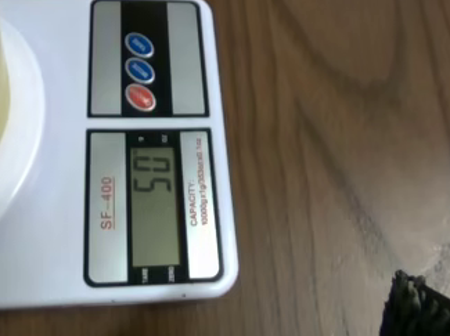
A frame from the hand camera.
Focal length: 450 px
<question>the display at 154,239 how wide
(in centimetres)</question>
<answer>1.9 cm</answer>
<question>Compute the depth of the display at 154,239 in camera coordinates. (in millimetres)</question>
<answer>185 mm</answer>
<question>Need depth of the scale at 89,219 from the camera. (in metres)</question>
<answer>0.186 m</answer>
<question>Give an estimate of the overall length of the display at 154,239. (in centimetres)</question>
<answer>5.0 cm</answer>
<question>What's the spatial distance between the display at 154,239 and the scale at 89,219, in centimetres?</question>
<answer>2.8 cm</answer>
